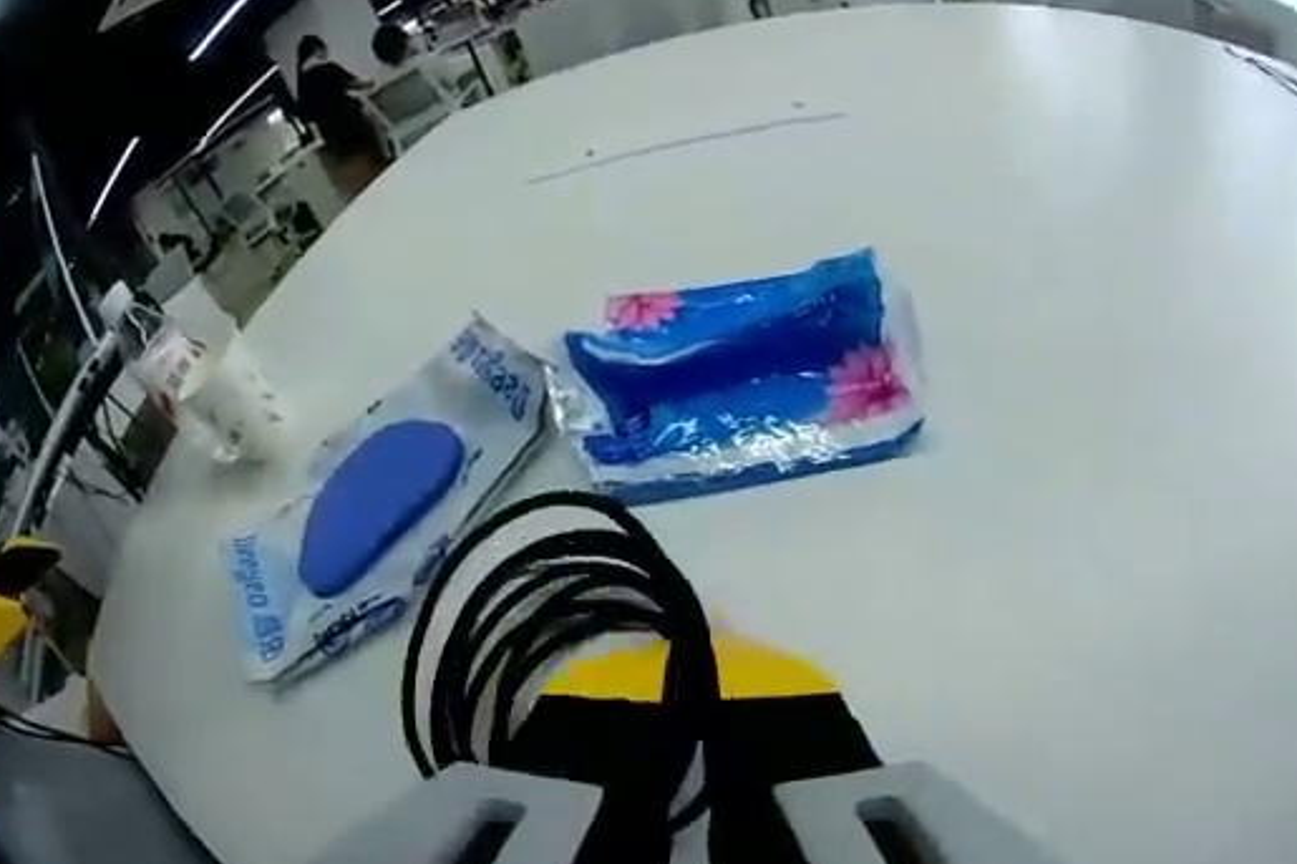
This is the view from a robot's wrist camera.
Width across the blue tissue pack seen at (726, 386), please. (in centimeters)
About 14.1cm.

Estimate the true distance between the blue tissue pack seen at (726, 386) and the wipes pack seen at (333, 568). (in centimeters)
About 19.5cm.

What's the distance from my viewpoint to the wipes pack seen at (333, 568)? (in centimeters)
About 20.2cm.

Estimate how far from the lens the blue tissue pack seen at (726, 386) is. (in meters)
About 0.202m.

